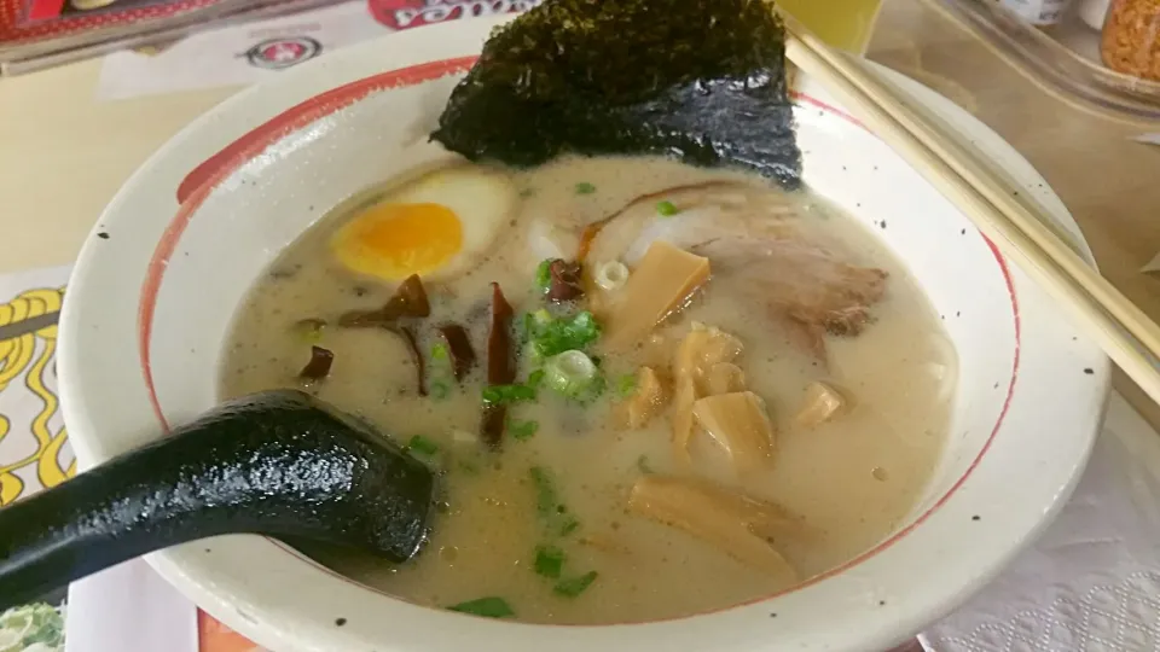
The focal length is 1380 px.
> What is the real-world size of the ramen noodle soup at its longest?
Approx. 16.4 centimeters.
